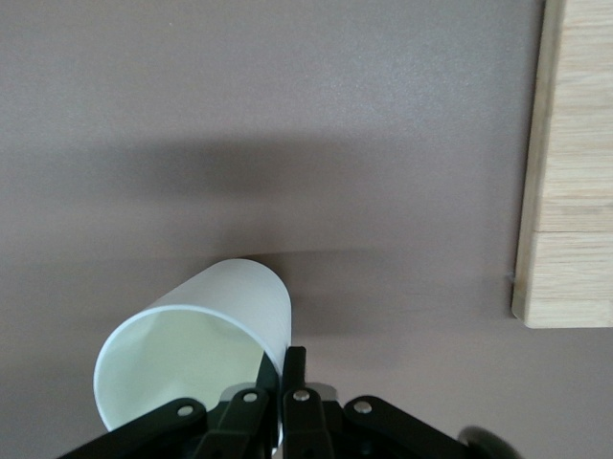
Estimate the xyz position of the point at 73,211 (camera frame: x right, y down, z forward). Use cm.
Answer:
(-13.0, -1.1, 20.3)

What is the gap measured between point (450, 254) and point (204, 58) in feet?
0.535

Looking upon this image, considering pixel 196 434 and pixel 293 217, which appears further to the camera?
pixel 293 217

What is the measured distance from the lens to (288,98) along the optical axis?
0.184 m

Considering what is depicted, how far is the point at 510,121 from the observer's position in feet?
0.601

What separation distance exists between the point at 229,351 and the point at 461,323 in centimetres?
13.3

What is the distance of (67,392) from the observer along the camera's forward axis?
9.24 inches

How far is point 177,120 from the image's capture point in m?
0.188

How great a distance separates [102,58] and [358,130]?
0.132 meters

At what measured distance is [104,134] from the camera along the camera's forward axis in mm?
191

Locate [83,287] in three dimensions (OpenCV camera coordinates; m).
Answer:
(-0.131, 0.033, 0.215)

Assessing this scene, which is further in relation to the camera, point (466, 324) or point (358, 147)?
point (466, 324)

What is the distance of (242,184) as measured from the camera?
0.643ft

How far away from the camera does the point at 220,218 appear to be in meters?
0.201

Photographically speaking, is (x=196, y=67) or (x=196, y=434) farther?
(x=196, y=67)

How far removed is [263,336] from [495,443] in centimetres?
13.5

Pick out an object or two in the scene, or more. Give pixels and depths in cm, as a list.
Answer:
- wooden cutting board [575, 163]: 17.6 cm

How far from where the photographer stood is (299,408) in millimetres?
110
